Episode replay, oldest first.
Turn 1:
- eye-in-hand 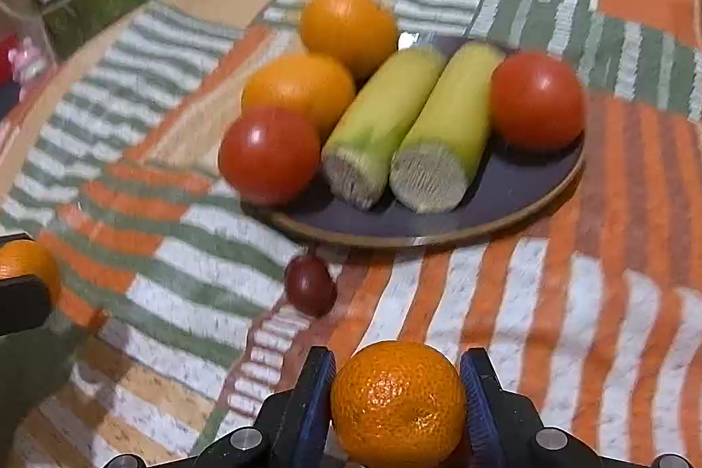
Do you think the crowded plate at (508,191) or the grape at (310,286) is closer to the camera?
grape

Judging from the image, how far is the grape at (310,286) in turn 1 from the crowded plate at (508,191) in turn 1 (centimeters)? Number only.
9.7

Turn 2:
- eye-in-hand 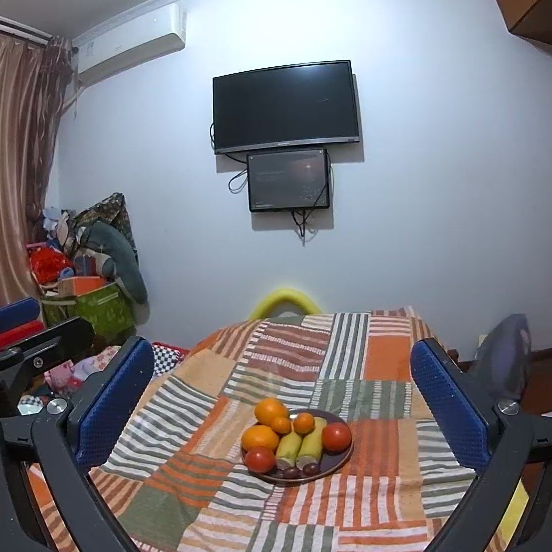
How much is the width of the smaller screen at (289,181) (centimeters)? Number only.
39.5

